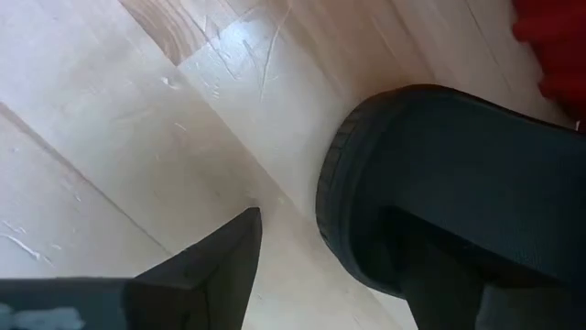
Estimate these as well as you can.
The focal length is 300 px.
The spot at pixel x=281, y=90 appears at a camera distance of 9.2 cm.
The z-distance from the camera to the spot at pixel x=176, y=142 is 8.4 cm.
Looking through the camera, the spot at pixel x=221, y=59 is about 8.4 cm away.
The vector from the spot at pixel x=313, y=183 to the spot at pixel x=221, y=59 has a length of 4.9 cm.
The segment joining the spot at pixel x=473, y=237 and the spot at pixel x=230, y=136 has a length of 10.1 cm.
